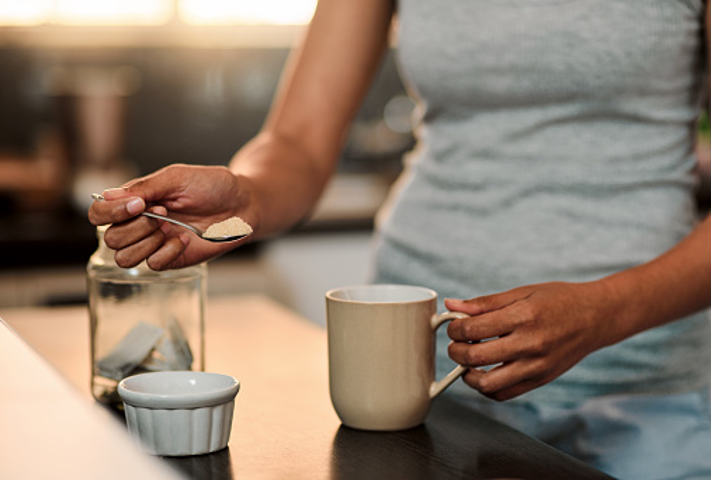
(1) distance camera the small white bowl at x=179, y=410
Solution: 1088mm.
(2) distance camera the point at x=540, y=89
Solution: 1431mm.
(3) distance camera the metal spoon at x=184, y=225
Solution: 1202mm.
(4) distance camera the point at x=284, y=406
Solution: 1244mm.
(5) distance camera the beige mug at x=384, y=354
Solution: 1144mm.
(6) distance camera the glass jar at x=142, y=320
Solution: 1262mm.
